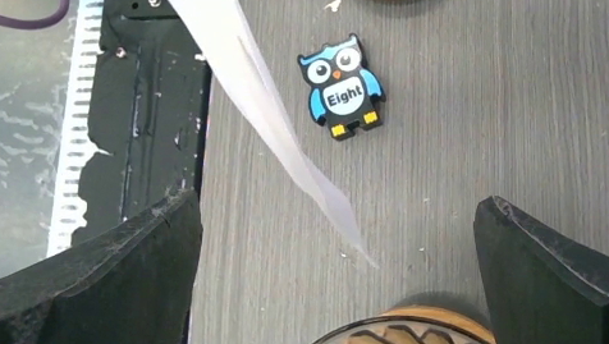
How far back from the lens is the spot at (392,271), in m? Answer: Around 0.392 meters.
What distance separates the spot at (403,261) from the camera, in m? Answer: Around 0.390 meters.
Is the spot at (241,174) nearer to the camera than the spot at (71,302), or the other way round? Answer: The spot at (71,302).
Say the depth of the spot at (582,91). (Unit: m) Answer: Around 0.365 meters.
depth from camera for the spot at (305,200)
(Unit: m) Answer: Around 0.415 meters.
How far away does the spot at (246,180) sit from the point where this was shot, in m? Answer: Around 0.432 meters.
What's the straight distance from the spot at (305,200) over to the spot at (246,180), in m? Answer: Around 0.050 meters.
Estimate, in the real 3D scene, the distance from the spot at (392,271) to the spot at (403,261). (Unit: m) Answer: Around 0.011 meters.
